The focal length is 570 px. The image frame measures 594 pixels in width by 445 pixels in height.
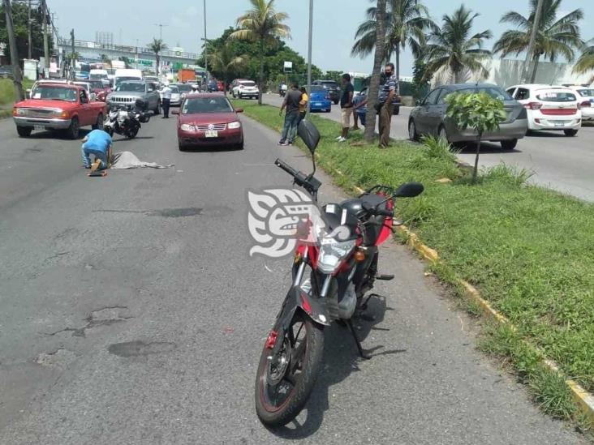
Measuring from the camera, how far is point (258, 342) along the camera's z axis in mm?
4324

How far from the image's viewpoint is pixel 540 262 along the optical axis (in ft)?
16.8

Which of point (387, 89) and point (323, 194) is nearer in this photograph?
point (323, 194)

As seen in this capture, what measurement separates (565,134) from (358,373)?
17.9 metres

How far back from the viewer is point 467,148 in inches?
583

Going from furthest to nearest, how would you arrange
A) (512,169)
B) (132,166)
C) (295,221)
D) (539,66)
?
(539,66)
(132,166)
(512,169)
(295,221)

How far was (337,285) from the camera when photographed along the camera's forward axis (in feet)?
12.1

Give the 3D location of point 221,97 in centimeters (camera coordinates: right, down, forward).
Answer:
(-225, -374, 1702)

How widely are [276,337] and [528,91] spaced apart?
1722cm

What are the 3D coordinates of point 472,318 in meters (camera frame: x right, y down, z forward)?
(1.49, 0.81, 4.81)

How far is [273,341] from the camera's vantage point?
3393mm

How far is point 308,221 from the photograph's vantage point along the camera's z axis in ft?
12.0

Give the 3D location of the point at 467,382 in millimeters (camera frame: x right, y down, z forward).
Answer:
(1143, 1075, 3805)

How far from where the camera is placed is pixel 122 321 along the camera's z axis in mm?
4652

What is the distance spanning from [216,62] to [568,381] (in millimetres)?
58562

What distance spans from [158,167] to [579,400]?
10.8 m

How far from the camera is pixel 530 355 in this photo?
12.6 feet

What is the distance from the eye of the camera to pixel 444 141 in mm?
11664

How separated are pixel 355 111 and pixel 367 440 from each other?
15.2m

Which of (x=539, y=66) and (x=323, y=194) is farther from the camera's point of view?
(x=539, y=66)

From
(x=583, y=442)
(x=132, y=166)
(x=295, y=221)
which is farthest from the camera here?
(x=132, y=166)

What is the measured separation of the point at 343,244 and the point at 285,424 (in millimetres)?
1103

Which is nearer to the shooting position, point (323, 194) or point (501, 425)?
point (501, 425)
